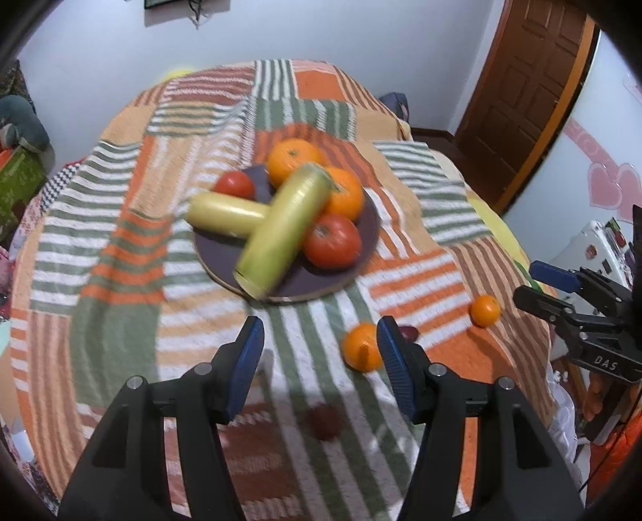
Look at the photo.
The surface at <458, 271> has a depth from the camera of 24 cm.
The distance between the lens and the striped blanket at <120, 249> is 19 cm.
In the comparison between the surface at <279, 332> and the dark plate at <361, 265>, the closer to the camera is the surface at <279, 332>.
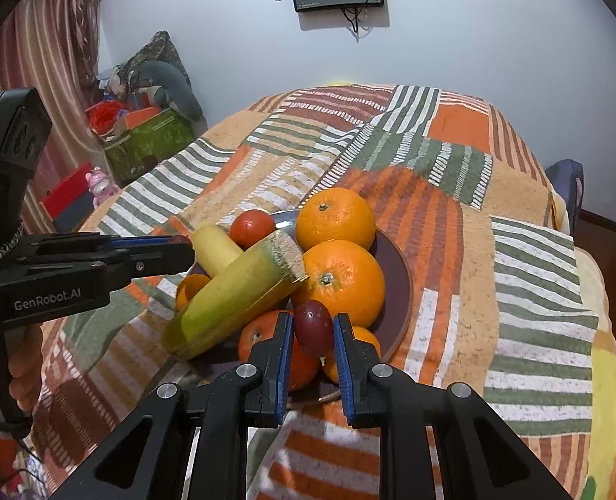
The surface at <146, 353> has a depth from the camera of 18 cm.
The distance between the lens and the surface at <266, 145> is 41 cm.
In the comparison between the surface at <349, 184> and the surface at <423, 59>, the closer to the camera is the surface at <349, 184>.
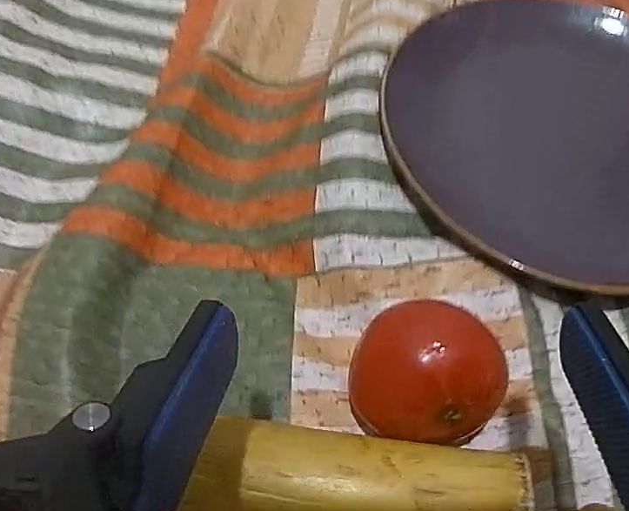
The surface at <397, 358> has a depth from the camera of 14 cm.
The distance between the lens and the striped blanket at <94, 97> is 26 cm.
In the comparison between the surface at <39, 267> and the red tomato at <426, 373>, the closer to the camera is the red tomato at <426, 373>.
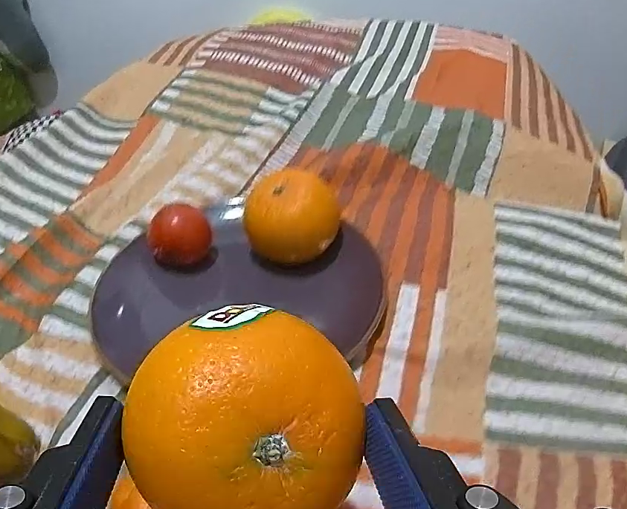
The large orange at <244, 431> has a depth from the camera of 9 cm.
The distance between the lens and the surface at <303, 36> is 62 cm.
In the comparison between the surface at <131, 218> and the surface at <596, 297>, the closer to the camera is the surface at <596, 297>.
